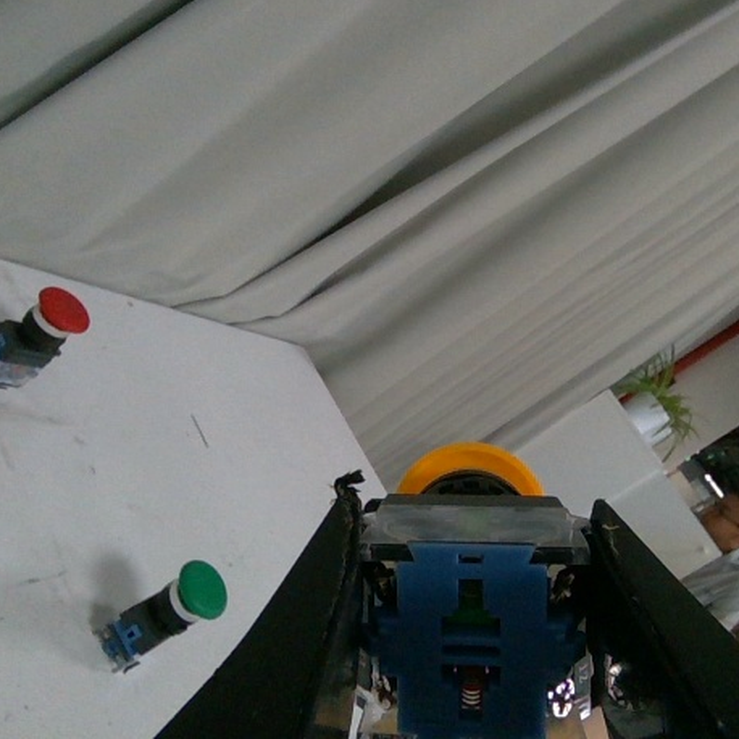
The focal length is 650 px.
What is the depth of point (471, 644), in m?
0.09
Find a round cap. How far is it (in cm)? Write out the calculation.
Location: (200, 584)
Edges: (182, 570), (223, 611)
Apparent size = sqrt((223 - 182)**2 + (611 - 570)**2) = 58 px
Actual size ~ 3.7 cm
Depth = focal length * actual size / apparent size = 650 * 3.7 / 58 = 41.5 cm
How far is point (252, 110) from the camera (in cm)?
49.5
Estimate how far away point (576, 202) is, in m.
0.93
